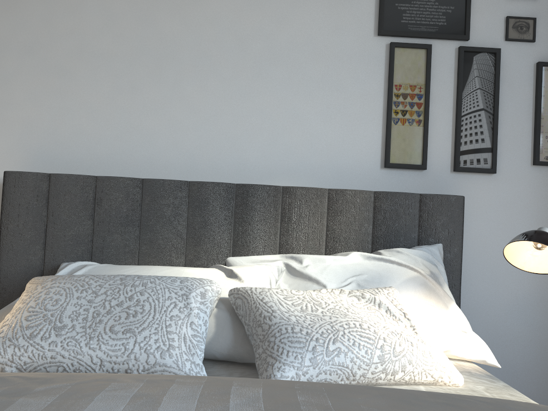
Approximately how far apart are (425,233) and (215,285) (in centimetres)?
86

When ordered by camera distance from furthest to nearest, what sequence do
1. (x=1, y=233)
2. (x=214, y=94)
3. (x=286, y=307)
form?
1. (x=214, y=94)
2. (x=1, y=233)
3. (x=286, y=307)

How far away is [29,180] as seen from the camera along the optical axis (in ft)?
5.81

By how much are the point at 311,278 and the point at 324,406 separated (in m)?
0.86

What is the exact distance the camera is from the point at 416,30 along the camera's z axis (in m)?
1.99

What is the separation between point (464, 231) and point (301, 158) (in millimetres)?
708

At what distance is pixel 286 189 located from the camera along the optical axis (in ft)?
5.88

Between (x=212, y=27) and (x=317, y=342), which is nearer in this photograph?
(x=317, y=342)

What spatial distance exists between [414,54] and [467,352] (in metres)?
1.17

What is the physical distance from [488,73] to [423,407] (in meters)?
1.57

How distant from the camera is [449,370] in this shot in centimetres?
118

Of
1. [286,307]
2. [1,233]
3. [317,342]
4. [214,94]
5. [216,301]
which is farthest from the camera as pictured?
[214,94]

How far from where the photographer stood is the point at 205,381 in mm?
858

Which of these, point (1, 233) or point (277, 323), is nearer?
point (277, 323)

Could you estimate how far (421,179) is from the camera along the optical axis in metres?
1.97

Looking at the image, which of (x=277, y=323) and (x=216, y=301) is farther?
(x=216, y=301)

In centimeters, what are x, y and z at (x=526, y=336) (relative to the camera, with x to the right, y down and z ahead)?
(100, 52, 195)

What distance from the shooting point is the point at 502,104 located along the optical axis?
1.99 metres

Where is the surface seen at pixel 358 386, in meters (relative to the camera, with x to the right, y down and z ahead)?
(0.16, 0.34, 0.93)

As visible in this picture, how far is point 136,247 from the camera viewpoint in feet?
5.81

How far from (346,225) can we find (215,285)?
2.12ft

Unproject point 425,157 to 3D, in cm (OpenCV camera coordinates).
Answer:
(60, -19, 196)

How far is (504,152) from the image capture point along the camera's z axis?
6.50 ft
